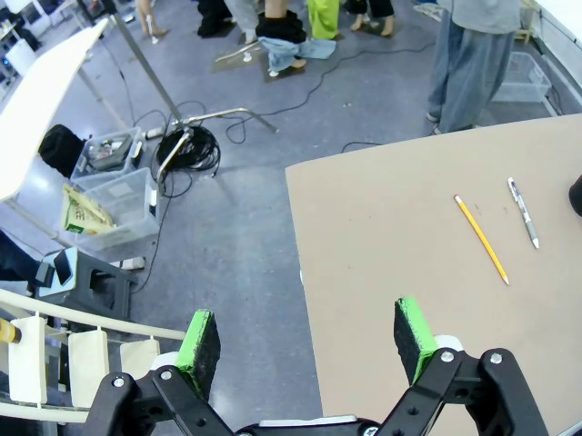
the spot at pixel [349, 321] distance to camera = 47.4cm
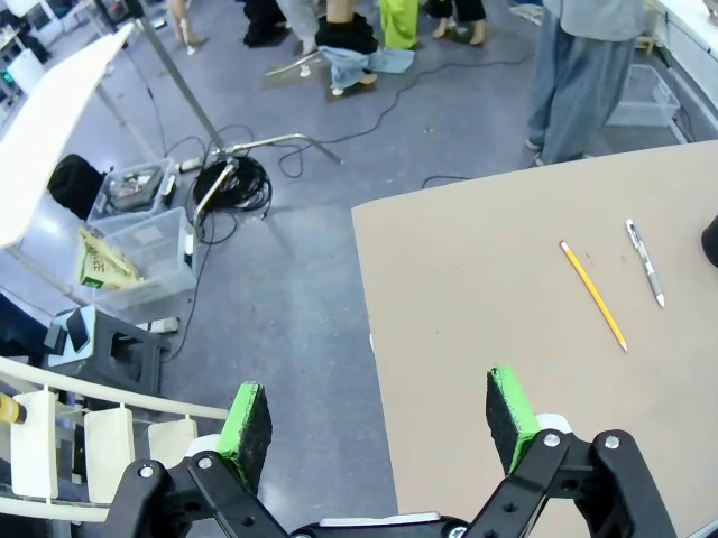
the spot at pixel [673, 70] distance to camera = 181.1cm
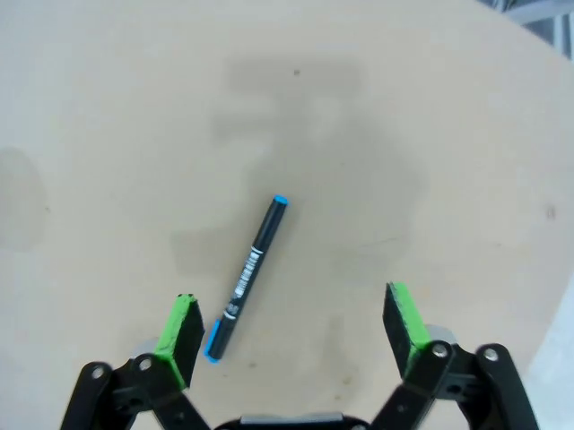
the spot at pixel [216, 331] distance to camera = 21.9cm
